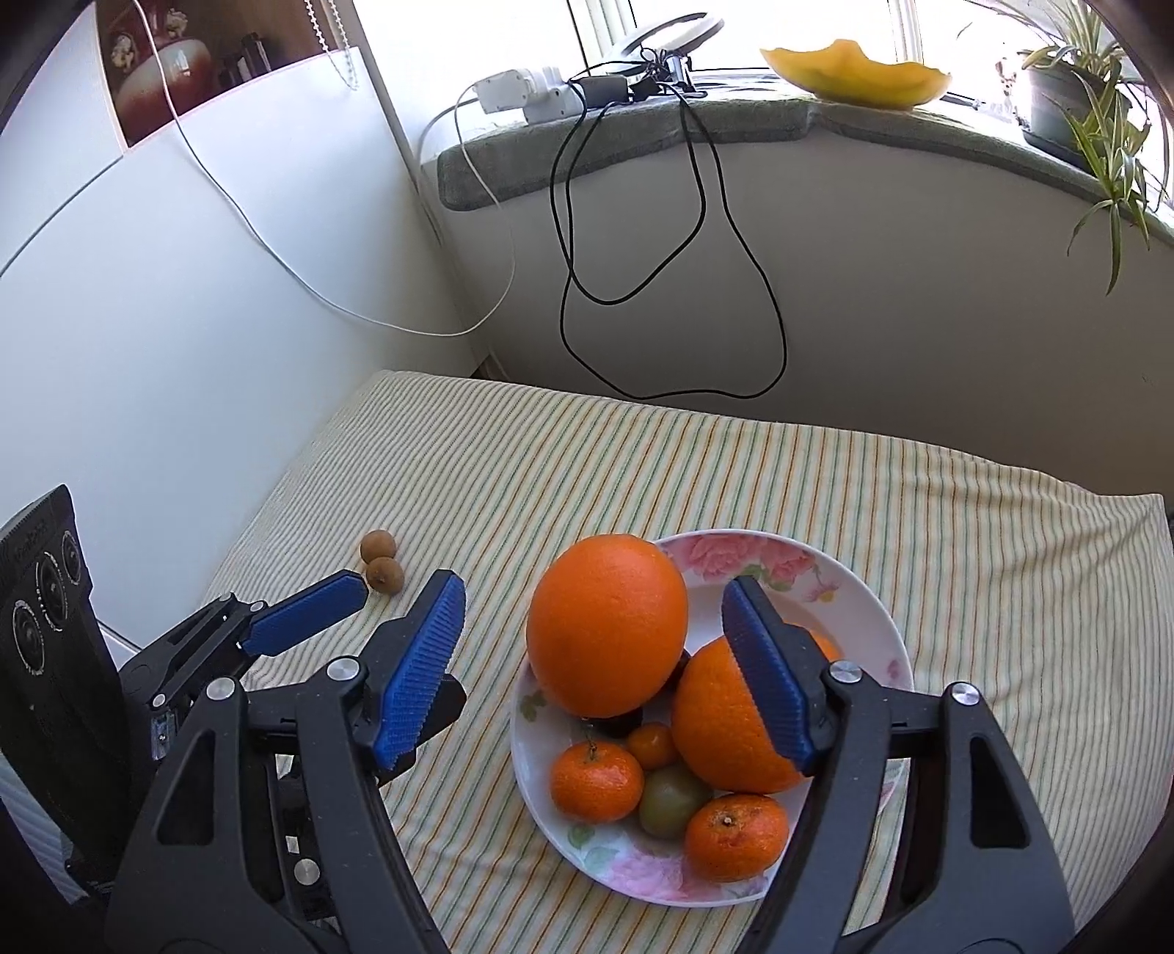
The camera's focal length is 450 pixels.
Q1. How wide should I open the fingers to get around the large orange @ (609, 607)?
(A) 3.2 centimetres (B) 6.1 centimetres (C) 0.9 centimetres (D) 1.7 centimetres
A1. B

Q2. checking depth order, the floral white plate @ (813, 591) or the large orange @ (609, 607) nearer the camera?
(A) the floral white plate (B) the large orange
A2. B

